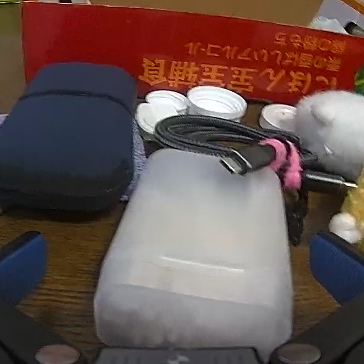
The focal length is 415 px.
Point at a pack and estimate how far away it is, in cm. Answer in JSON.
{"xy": [201, 250], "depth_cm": 13.0}
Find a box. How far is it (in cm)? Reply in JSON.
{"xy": [217, 51], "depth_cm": 28.8}
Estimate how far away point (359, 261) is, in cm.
10.5
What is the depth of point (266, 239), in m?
0.139
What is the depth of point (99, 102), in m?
0.217
